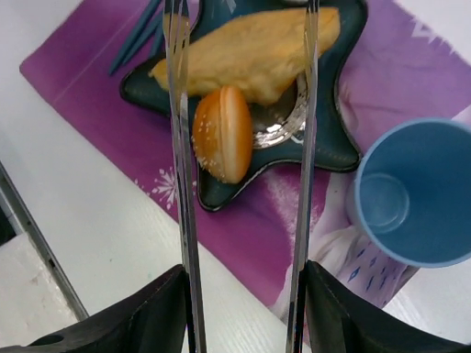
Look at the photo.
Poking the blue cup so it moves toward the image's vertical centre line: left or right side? Right
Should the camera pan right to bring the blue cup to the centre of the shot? Yes
